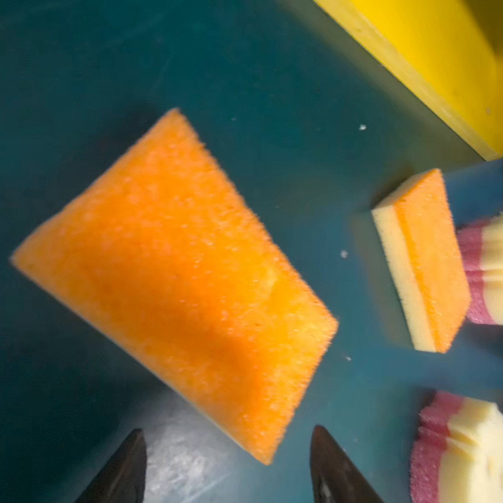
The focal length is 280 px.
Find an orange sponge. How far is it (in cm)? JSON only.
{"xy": [156, 255], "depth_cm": 9.1}
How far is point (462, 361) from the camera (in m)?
0.283
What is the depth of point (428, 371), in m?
0.241
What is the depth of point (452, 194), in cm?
28.1
